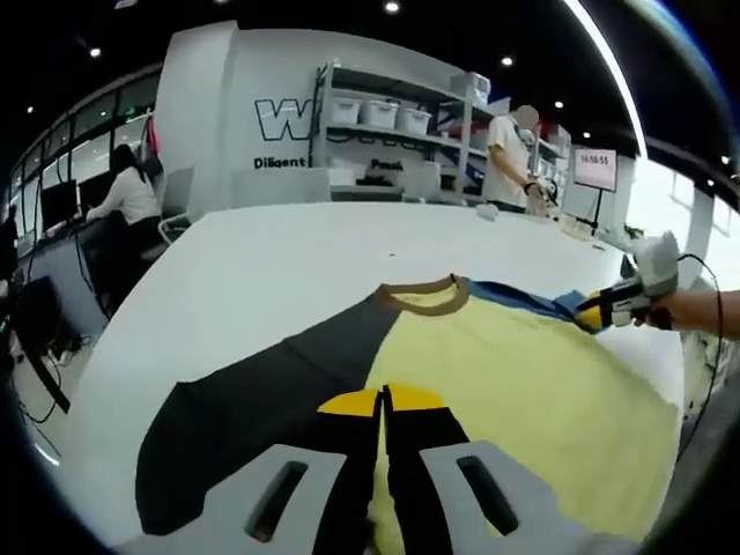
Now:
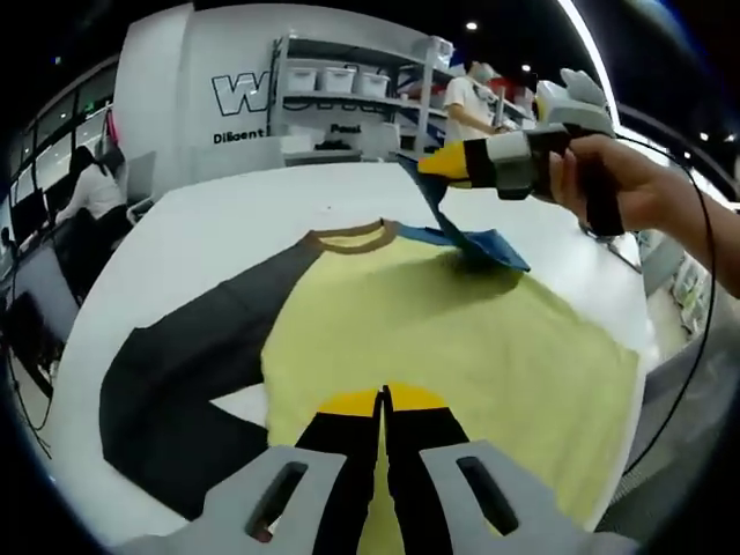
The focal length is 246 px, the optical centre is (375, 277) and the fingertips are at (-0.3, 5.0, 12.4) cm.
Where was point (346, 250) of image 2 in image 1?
[424, 310]
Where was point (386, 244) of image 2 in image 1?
[462, 305]
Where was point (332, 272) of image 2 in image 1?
[415, 336]
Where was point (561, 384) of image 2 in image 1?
[618, 443]
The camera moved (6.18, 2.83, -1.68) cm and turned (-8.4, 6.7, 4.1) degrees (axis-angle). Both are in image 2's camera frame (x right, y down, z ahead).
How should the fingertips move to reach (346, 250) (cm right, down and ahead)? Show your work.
Match in image 1: (424, 310)
Lens distortion: small
With the camera's turn undone = (424, 310) rotated by (8.4, -6.7, -4.1) degrees = (395, 271)
Shift in x = 395 − 346 = 49 px
Pixels from centre = 395 − 375 = 20 px
Depth = (focal length × move right − pixels from centre × move ahead) ÷ shift = (246 × 6.18 − 20 × (-1.68)) ÷ 49 = (1520.28 − (-33.6)) ÷ 49 = 1553.88 ÷ 49 = 31.7 cm
Right of the camera = (x − centre x) × depth ÷ focal length = (346 − 375) × 31.7 ÷ 246 = -3.7 cm
Down from the camera = (y − centre y) × depth ÷ focal length = (250 − 277) × 31.7 ÷ 246 = -3.5 cm
Offset = (right, down, depth) − fingertips = (-3.7, -3.5, 31.7) − (-0.3, 5.0, 12.4) = (-3.4, -8.5, 19.3) cm
Between the fingers? no
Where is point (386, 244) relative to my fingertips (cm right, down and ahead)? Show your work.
Match in image 1: (462, 305)
Lens distortion: too large to triangulate
Depth by eye ≈ 33.8 cm
Right of the camera = (x − centre x) × depth ÷ focal length = (386 − 375) × 33.8 ÷ 246 = 1.5 cm
Down from the camera = (y − centre y) × depth ÷ focal length = (244 − 277) × 33.8 ÷ 246 = -4.5 cm
Offset = (right, down, depth) − fingertips = (1.5, -4.5, 33.8) − (-0.3, 5.0, 12.4) = (1.8, -9.5, 21.4) cm
Between the fingers? no
